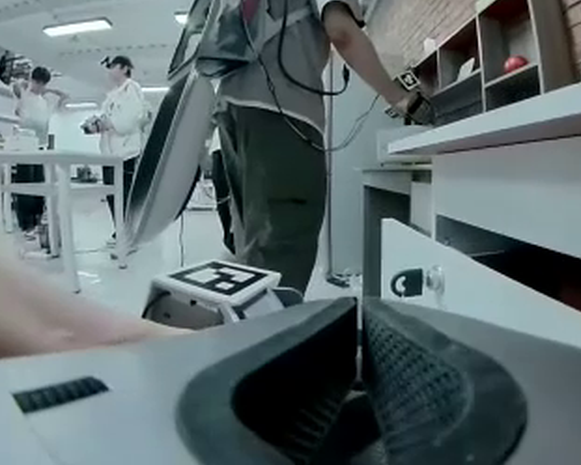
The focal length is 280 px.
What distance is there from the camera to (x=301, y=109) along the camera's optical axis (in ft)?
2.290

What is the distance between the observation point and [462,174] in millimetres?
263

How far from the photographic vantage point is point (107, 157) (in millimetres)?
1757

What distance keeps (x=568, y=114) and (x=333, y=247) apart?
66.95 inches

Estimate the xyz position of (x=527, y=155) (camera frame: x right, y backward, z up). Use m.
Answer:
(0.178, -0.161, 0.049)

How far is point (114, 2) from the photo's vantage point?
8.561 ft

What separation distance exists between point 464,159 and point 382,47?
2.596m

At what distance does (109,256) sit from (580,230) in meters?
2.694

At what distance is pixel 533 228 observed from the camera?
166 mm

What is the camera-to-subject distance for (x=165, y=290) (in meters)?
0.184

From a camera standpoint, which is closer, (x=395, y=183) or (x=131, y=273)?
(x=395, y=183)

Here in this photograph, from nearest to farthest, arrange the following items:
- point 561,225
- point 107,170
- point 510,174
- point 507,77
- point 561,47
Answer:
point 561,225, point 510,174, point 561,47, point 507,77, point 107,170

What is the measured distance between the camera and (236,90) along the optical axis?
696 millimetres

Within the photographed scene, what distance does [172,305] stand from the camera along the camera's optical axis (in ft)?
0.610

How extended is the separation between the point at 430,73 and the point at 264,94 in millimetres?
1045

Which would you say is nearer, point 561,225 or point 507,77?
point 561,225

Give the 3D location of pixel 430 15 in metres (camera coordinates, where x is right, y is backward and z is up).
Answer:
(0.775, -1.181, 1.237)
